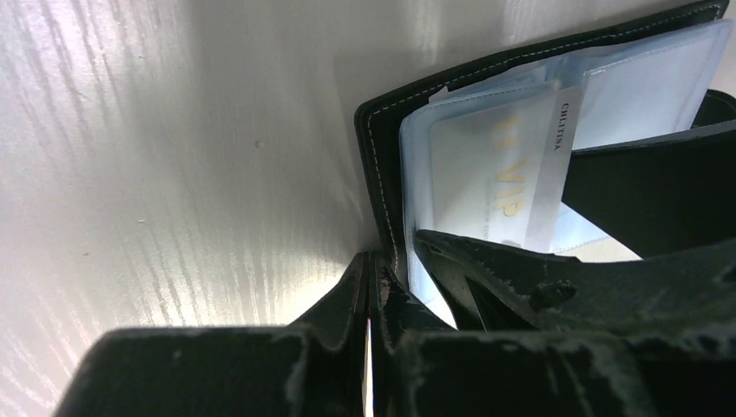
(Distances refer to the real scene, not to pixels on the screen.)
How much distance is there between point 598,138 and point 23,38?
176 mm

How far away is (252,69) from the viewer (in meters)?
0.095

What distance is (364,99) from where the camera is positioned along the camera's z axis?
11.2 centimetres

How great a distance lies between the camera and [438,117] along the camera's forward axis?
0.118m

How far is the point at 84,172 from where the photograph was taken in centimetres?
9.3

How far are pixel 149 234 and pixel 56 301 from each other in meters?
0.034

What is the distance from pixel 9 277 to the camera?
0.327 feet

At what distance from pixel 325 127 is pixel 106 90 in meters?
0.054

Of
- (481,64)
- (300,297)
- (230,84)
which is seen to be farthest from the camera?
(300,297)

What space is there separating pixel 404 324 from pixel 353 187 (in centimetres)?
6.1

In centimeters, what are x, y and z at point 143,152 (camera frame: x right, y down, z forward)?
(-5.9, -1.5, 9.6)

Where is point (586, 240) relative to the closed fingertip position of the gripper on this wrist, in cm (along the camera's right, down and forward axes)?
(10.0, -0.4, 2.3)

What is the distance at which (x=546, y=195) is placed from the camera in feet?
0.483

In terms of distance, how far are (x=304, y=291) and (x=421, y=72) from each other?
9.0 cm

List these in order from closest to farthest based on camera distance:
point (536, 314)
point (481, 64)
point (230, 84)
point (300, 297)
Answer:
point (536, 314)
point (230, 84)
point (481, 64)
point (300, 297)

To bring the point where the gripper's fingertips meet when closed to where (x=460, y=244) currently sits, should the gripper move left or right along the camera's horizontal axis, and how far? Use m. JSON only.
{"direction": "right", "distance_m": 0.027}

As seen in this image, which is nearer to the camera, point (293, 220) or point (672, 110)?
point (293, 220)

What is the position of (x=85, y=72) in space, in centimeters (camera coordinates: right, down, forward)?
(-6.4, -3.0, 8.2)

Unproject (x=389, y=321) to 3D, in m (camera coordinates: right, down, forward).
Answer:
(0.003, 0.024, 0.079)

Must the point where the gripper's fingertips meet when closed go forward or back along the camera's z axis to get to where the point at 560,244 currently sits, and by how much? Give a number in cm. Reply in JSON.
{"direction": "forward", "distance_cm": 2.1}

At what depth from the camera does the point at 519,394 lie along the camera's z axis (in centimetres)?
3.0

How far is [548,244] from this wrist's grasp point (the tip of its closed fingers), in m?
0.078

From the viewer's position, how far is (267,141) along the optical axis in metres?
0.107

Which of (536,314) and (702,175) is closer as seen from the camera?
(536,314)

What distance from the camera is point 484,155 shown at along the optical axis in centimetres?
13.1

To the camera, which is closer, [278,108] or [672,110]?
[278,108]

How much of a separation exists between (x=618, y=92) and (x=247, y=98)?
5.17 inches
